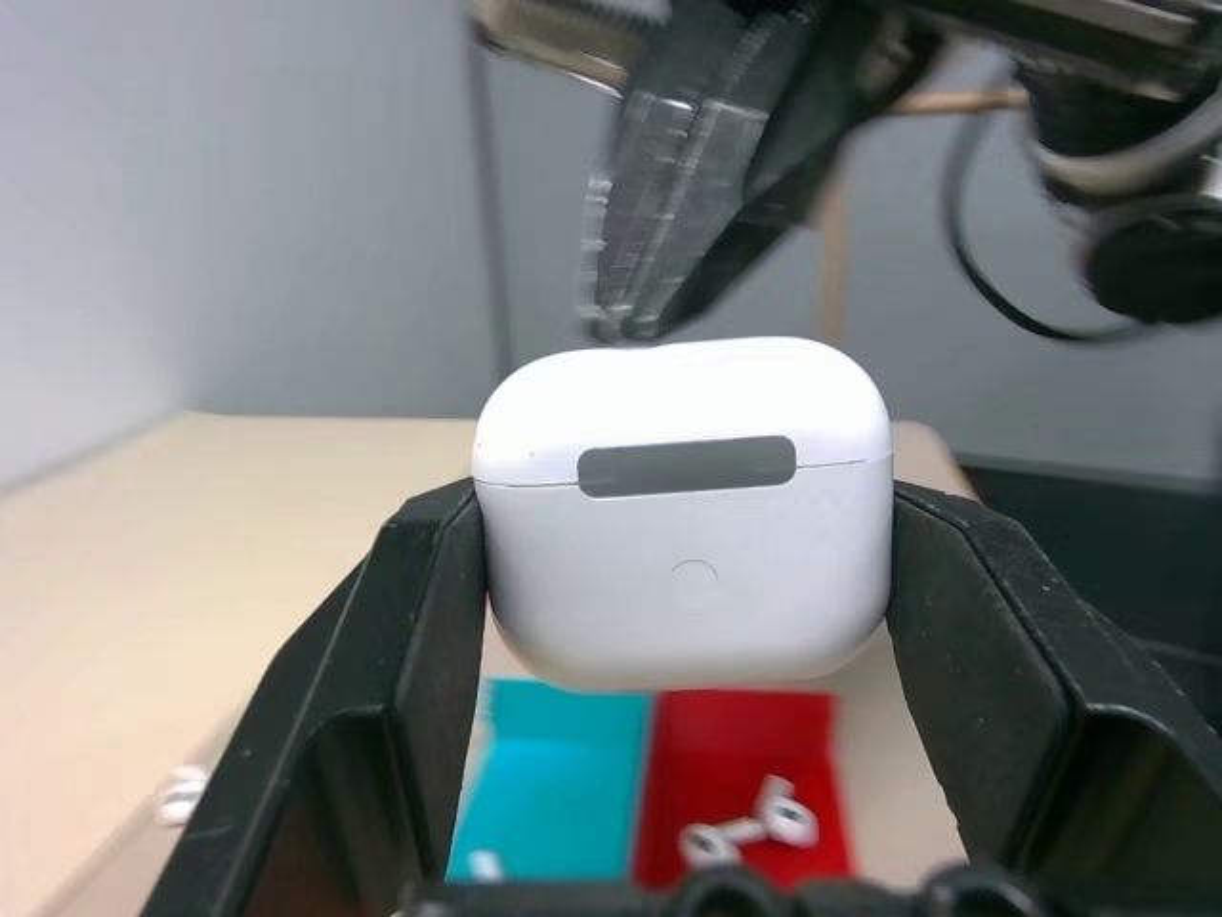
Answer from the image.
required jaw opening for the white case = 49mm
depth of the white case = 88mm
